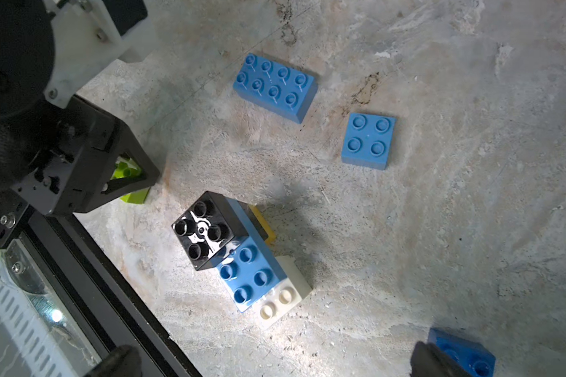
### Rejecting the object shown lower in the frame, which of the square blue brick at [367, 140] or the black brick at [202, 229] would be chosen?
the square blue brick

### The gripper is over the black brick at [202, 229] and must go to the square blue brick at [367, 140]. Which way across the image should it move, right or left?
right

### Scanning the photo from left to right, which object comes up first: the square blue brick at [367, 140] or the black brick at [202, 229]?
the black brick

